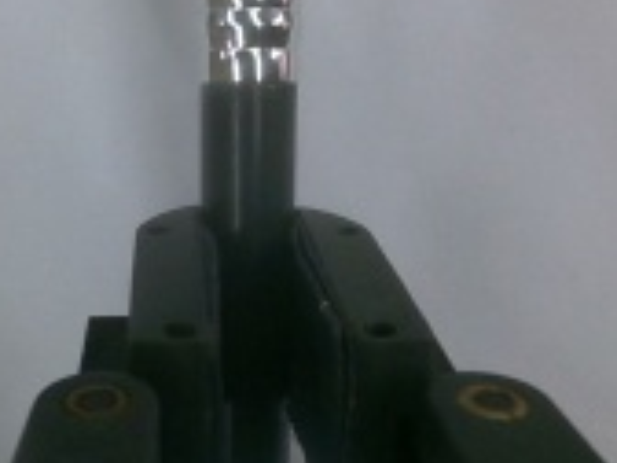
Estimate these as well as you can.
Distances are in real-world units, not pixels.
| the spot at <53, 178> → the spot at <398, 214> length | 6.3 cm |
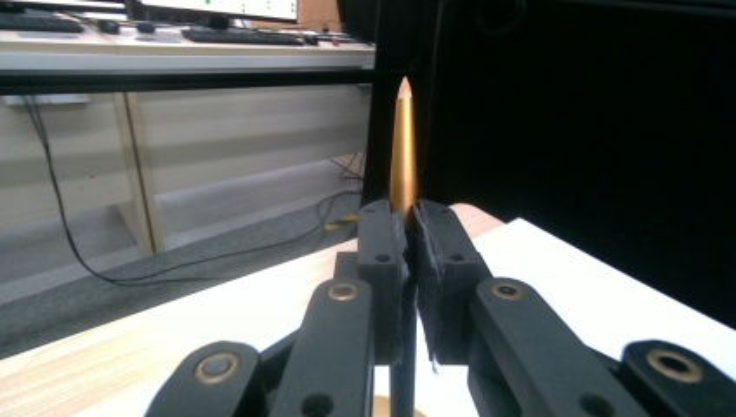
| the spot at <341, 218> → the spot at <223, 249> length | 58.1 cm |
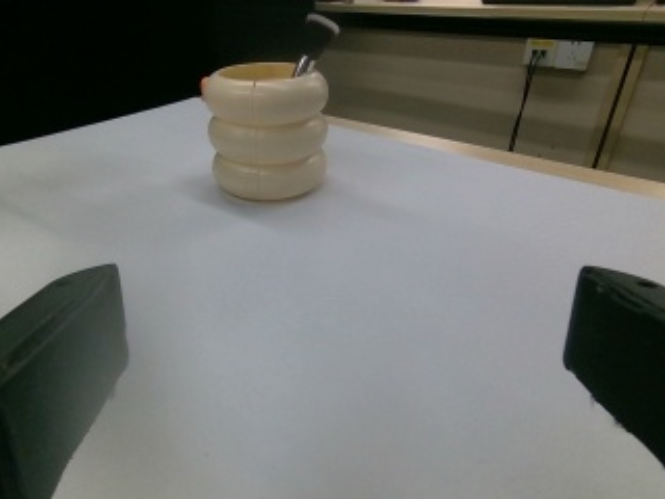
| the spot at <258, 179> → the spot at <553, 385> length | 25.3 cm |
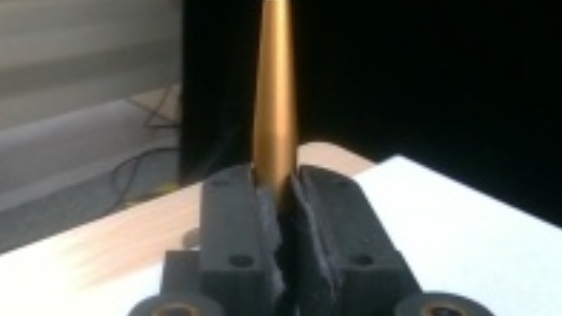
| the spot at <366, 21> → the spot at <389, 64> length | 10.6 cm |
